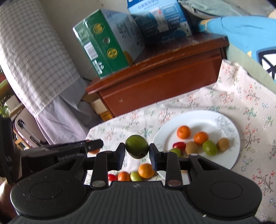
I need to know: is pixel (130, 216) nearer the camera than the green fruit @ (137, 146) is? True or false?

true

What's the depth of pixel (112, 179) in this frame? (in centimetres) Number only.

27.8

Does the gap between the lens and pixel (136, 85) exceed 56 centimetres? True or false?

false

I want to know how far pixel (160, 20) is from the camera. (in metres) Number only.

0.437

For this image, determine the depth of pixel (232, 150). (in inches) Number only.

7.6

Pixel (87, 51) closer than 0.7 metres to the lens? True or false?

true

